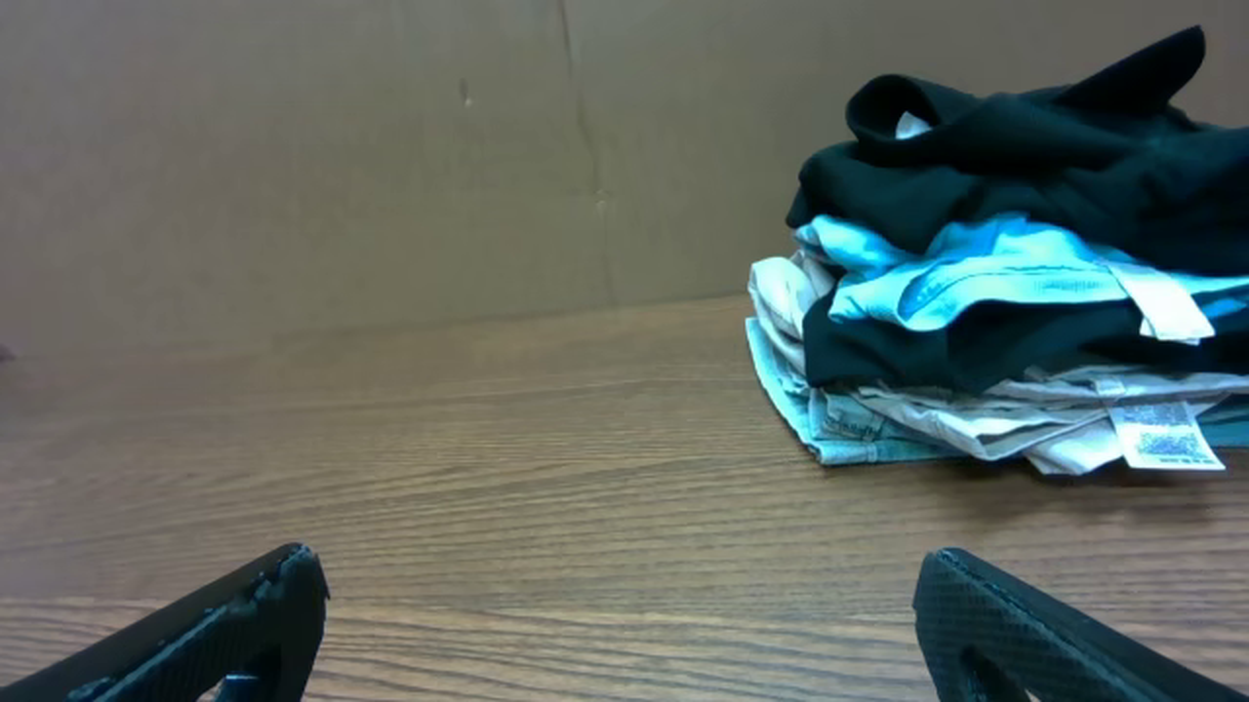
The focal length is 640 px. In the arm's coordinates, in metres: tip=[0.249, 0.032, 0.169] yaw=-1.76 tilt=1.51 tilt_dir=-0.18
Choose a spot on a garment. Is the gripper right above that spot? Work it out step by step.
Garment: pixel (1007, 260)
Going straight down, the gripper lands: below the image
Offset right in the image ≈ 0.180 m
Offset up in the image ≈ 0.221 m
Image right, in the arm's axes = (cos(yaw), sin(yaw)) = (cos(-1.76), sin(-1.76)) = (-0.188, -0.982)
Image up, in the arm's axes = (-sin(yaw), cos(yaw)) = (0.982, -0.188)
Move = offset right × image right + offset up × image up = 0.180 × (-0.188, -0.982) + 0.221 × (0.982, -0.188) = (0.183, -0.218) m
Goal = tip + move = (0.249, 0.032) + (0.183, -0.218) = (0.432, -0.186) m
Distance to move = √(0.183² + (-0.218)²) = 0.285 m
Lined up (within 0.02 m)? 0.285 ≥ 0.02, so no
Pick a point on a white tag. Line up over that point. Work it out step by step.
White tag: pixel (1156, 428)
Going straight down, the gripper lands: below the image
Offset right in the image ≈ 0.238 m
Offset up in the image ≈ 0.181 m
Image right, in the arm's axes = (cos(yaw), sin(yaw)) = (cos(-1.76), sin(-1.76)) = (-0.188, -0.982)
Image up, in the arm's axes = (-sin(yaw), cos(yaw)) = (0.982, -0.188)
Move = offset right × image right + offset up × image up = 0.238 × (-0.188, -0.982) + 0.181 × (0.982, -0.188) = (0.133, -0.268) m
Goal = tip + move = (0.249, 0.032) + (0.133, -0.268) = (0.382, -0.236) m
Distance to move = √(0.133² + (-0.268)²) = 0.299 m
Lined up already (within 0.02 m)? 0.299 ≥ 0.02, so no
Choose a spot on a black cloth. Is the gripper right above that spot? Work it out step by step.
Black cloth: pixel (1086, 156)
Going straight down, the gripper lands: below the image
Offset right in the image ≈ 0.223 m
Offset up in the image ≈ 0.242 m
Image right, in the arm's axes = (cos(yaw), sin(yaw)) = (cos(-1.76), sin(-1.76)) = (-0.188, -0.982)
Image up, in the arm's axes = (-sin(yaw), cos(yaw)) = (0.982, -0.188)
Move = offset right × image right + offset up × image up = 0.223 × (-0.188, -0.982) + 0.242 × (0.982, -0.188) = (0.196, -0.264) m
Goal = tip + move = (0.249, 0.032) + (0.196, -0.264) = (0.445, -0.232) m
Distance to move = √(0.196² + (-0.264)²) = 0.329 m
Lined up (within 0.02 m)? 0.329 ≥ 0.02, so no
